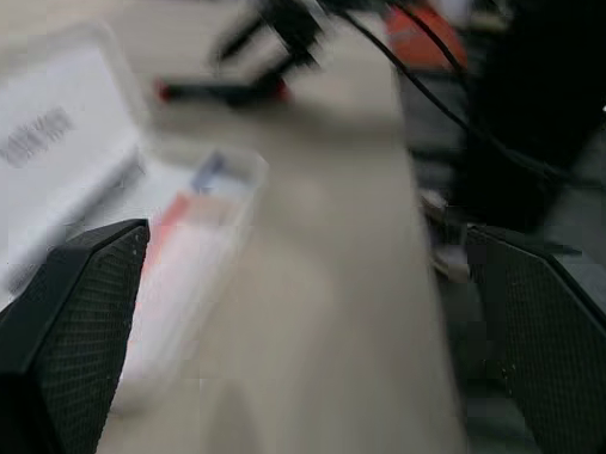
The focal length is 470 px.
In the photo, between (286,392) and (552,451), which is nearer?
(552,451)

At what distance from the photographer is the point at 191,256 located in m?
0.245

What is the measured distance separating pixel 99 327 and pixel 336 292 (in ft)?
0.580

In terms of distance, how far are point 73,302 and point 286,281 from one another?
0.593 feet

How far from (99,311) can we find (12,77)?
174 millimetres

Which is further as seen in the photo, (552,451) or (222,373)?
(222,373)

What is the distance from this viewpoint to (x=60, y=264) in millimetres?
70

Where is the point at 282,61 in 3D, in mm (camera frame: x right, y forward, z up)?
(-18, 406, 146)

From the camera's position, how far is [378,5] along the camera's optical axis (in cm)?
38.1

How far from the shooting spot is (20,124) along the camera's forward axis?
0.201m

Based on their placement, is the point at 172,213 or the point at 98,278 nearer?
the point at 98,278

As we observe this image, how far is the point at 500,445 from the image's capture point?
190mm

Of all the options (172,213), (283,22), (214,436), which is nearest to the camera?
(214,436)

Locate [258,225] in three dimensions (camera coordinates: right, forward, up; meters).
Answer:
(-0.026, 0.275, 0.001)

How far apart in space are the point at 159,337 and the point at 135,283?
0.119m

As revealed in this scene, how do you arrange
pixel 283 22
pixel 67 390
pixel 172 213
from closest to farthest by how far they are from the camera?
pixel 67 390, pixel 172 213, pixel 283 22

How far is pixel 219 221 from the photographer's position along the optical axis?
27.2cm

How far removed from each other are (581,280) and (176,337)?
0.554 ft

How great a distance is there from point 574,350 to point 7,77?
8.81 inches

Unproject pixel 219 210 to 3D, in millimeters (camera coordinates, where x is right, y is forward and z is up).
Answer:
(-50, 278, 10)

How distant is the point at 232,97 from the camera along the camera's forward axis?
0.413 meters

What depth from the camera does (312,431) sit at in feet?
0.586

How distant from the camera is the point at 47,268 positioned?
2.73 inches
